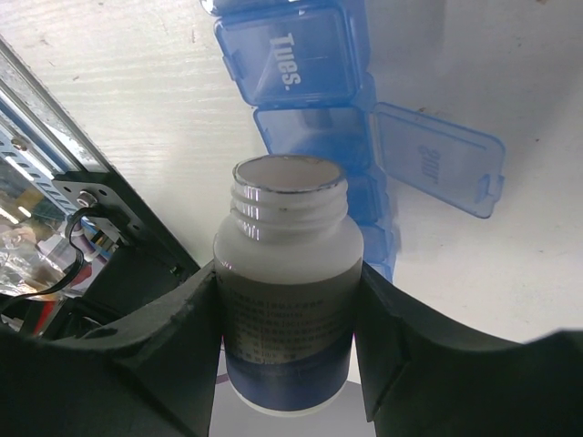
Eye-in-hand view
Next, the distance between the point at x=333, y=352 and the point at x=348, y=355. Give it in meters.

I get 0.015 meters.

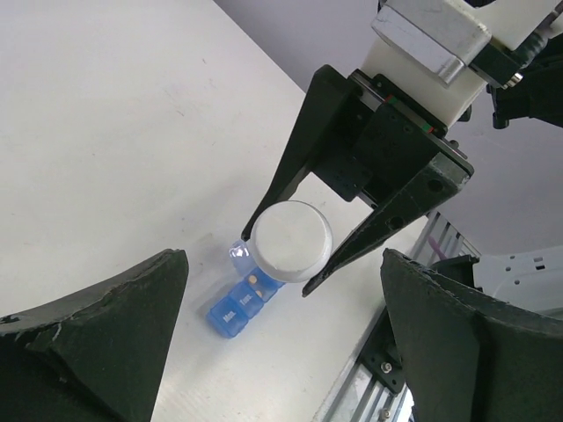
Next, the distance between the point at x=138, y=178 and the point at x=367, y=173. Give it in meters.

I get 0.308 meters.

